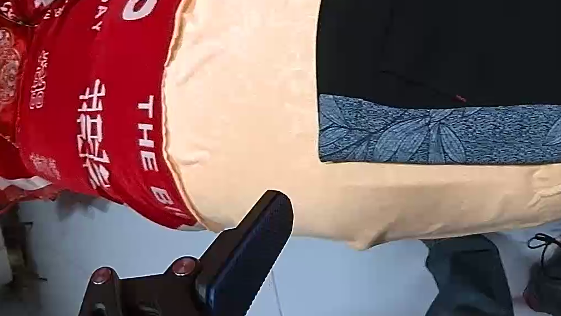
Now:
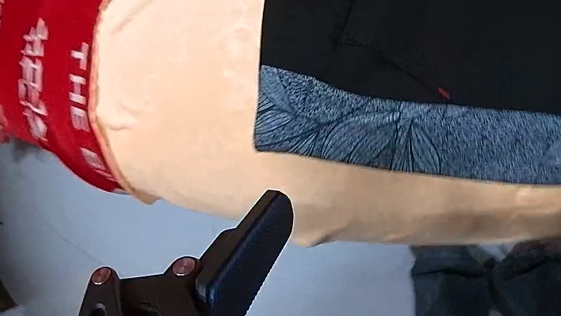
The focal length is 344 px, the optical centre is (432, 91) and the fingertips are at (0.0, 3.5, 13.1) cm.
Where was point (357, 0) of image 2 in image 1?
[387, 38]
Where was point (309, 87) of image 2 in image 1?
[359, 106]
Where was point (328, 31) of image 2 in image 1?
[368, 63]
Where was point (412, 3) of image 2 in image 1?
[429, 35]
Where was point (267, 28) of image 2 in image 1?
[320, 68]
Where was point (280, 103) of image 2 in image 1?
[337, 121]
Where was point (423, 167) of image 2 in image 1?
[453, 156]
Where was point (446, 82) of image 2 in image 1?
[463, 90]
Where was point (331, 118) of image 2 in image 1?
[378, 127]
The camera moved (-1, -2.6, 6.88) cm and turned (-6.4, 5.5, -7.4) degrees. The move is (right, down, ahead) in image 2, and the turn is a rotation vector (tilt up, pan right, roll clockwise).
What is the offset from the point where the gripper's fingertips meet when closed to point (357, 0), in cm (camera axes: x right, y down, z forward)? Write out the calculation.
Same point in image 1: (387, 38)
Lens distortion: too large to triangulate
Depth ≈ 21.5 cm
Right of the camera ≈ -4.9 cm
Down from the camera ≈ -5.9 cm
Offset = (right, down, depth) − fingertips = (-4.9, -5.9, 21.5) − (0.0, 3.5, 13.1) = (-4.9, -9.4, 8.4) cm
Is that point where the fingertips would close? no
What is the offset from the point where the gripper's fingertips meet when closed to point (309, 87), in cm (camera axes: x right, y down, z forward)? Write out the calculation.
Same point in image 1: (359, 106)
Lens distortion: small
Corrected for the turn = (359, 106) rotated by (6.4, -5.5, 7.4) degrees = (325, 56)
Parallax in y = 56 − 87 = -31 px
Pixels from centre = 56 − 91 = -35 px
Depth = (focal length × move down − pixels from centre × move ahead) / parallax = (344 × (-2.6) − (-35) × 6.88) / (-31) = (-894.4 − (-240.8)) / (-31) = -653.6 / (-31) = 21.1 cm
Right of the camera ≈ -7.9 cm
Down from the camera ≈ -0.3 cm
Offset = (right, down, depth) − fingertips = (-7.9, -0.3, 21.1) − (0.0, 3.5, 13.1) = (-7.9, -3.8, 8.0) cm
Is that point where the fingertips would close? no
